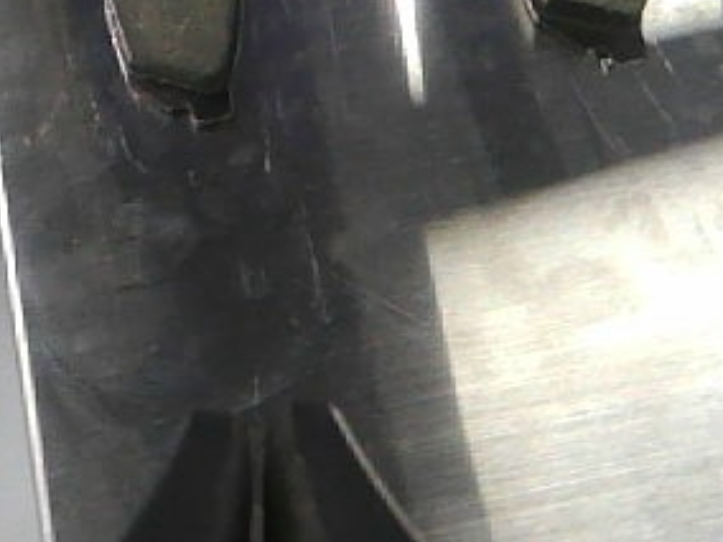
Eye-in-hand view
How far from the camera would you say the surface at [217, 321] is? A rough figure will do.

29 centimetres from the camera.

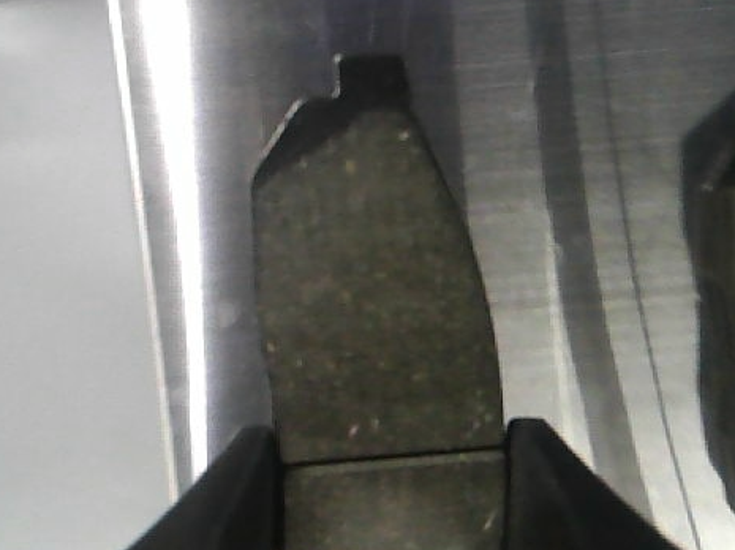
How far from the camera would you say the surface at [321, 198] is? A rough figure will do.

11 centimetres from the camera.

